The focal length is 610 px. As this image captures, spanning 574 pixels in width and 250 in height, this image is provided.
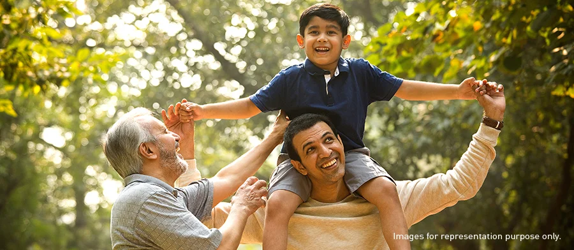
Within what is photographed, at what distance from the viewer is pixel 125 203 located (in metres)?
2.67

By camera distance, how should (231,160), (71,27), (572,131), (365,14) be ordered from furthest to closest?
(231,160)
(71,27)
(365,14)
(572,131)

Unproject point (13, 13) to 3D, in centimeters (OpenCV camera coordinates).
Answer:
(-253, -103, 563)

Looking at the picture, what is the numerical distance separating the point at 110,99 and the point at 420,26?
1015 cm

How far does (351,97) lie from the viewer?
122 inches

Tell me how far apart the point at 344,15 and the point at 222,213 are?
127 cm

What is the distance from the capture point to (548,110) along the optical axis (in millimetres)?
7543

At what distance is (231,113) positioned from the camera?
3240 millimetres

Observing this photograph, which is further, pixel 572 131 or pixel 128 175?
pixel 572 131

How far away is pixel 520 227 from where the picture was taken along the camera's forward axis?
391 inches

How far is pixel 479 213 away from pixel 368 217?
280 inches

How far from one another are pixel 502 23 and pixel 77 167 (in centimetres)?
1344

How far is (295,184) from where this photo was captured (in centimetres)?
303

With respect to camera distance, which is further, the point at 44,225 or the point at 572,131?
the point at 44,225

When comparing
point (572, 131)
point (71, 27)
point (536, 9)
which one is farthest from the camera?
point (71, 27)

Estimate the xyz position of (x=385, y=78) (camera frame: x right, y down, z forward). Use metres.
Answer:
(0.52, -0.25, 3.24)

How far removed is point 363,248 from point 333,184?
36cm

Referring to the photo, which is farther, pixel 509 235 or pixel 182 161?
pixel 509 235

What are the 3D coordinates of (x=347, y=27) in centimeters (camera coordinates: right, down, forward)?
(32, -52, 324)

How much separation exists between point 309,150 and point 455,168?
0.80 m

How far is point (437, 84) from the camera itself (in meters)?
3.20

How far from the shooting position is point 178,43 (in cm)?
1031

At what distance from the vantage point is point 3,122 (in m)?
12.9
